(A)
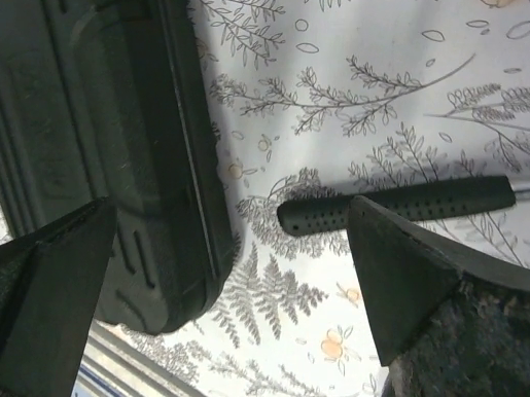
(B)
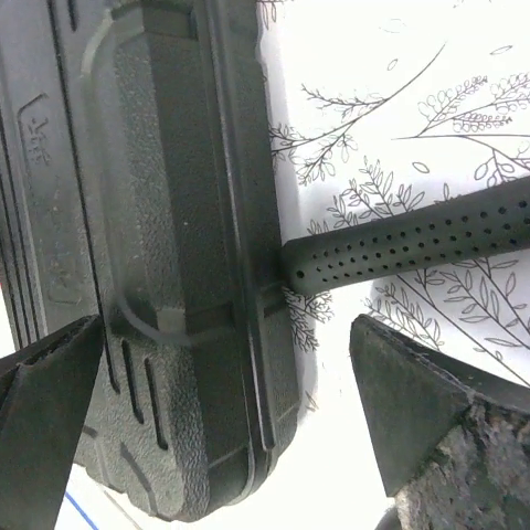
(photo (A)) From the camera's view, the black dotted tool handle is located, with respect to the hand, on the right.
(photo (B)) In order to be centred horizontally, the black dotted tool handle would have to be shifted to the left.
